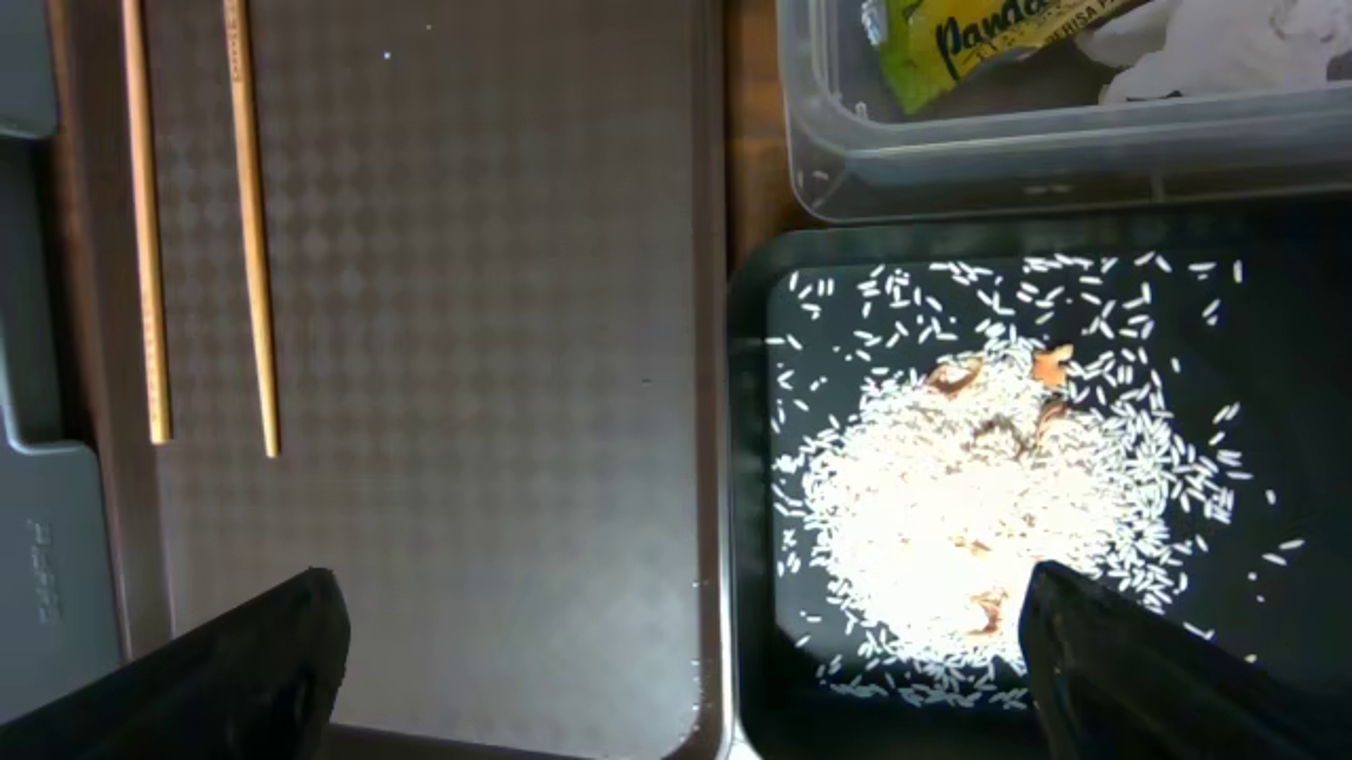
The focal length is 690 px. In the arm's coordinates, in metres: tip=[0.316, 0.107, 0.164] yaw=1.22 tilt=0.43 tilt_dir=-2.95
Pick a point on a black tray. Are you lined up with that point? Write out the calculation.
Black tray: pixel (1279, 334)
Where the gripper would land: (777, 441)
Offset right in the image ≈ 0.161 m
Offset up in the image ≈ 0.042 m
Image right, in the arm's axes = (cos(yaw), sin(yaw)) = (cos(1.22), sin(1.22)) = (0.344, 0.939)
Image up, in the arm's axes = (-sin(yaw), cos(yaw)) = (-0.939, 0.344)
Move = offset right × image right + offset up × image up = 0.161 × (0.344, 0.939) + 0.042 × (-0.939, 0.344) = (0.016, 0.166) m
Goal = tip + move = (0.316, 0.107) + (0.016, 0.166) = (0.332, 0.273) m
Distance to move = √(0.016² + 0.166²) = 0.167 m
Lined up (within 0.02 m)? 0.167 ≥ 0.02, so no
